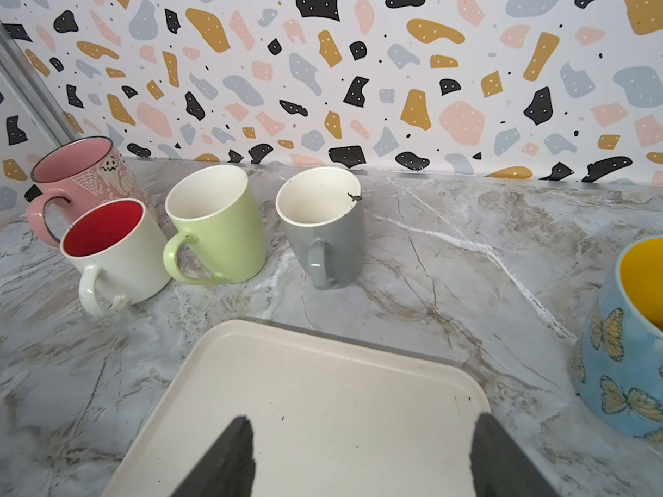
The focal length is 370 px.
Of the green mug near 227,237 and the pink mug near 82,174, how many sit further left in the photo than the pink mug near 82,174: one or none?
None
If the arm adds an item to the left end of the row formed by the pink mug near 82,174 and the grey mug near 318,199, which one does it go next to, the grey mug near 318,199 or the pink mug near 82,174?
The pink mug
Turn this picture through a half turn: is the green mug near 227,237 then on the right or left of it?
Right
